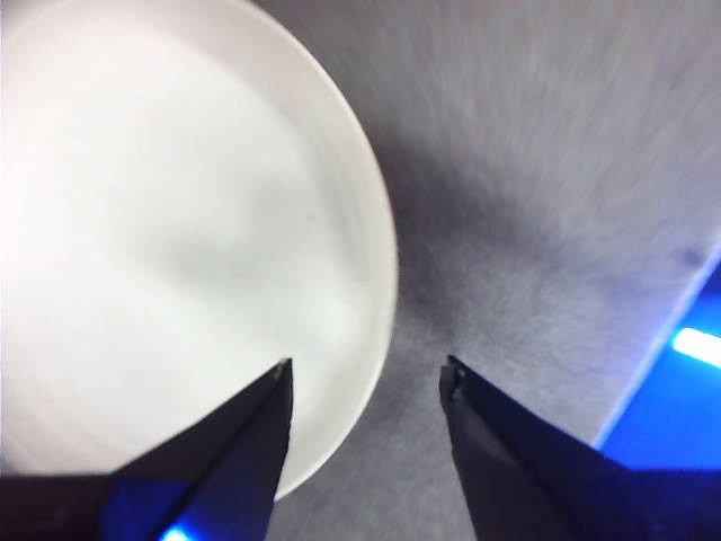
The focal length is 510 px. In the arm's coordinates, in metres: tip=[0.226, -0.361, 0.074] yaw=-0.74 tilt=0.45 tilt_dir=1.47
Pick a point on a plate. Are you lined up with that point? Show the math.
Plate: at (198, 220)
Spot straight below the gripper: (412, 343)
Error right in the picture ≈ -0.079 m
Error up in the picture ≈ 0.046 m
Picture right, in the arm's axes = (cos(yaw), sin(yaw)) = (cos(-0.74), sin(-0.74)) = (0.738, -0.674)
Picture up, in the arm's axes = (-sin(yaw), cos(yaw)) = (0.674, 0.738)
Move = error right · picture right + error up · picture up = -0.079 · (0.738, -0.674) + 0.046 · (0.674, 0.738) = (-0.027, 0.087) m
Target = tip + move = (0.226, -0.361) + (-0.027, 0.087) = (0.199, -0.274) m
Length of the move = √((-0.027)² + 0.087²) = 0.091 m
Lined up (within 0.02 m)? 0.091 ≥ 0.02, so no
